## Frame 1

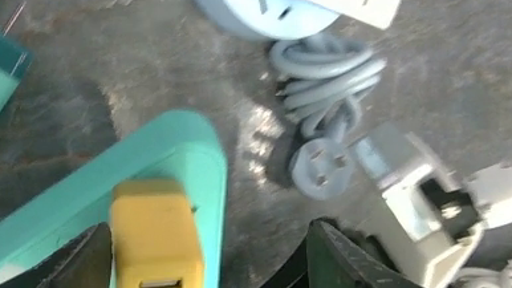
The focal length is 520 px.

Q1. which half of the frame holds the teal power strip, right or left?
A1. left

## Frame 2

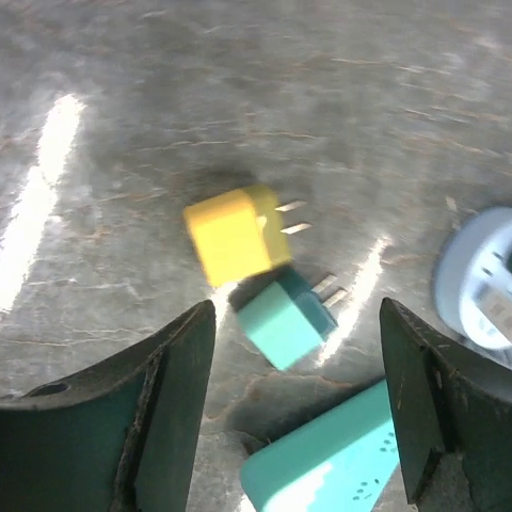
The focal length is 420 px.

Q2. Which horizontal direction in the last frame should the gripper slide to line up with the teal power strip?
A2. right

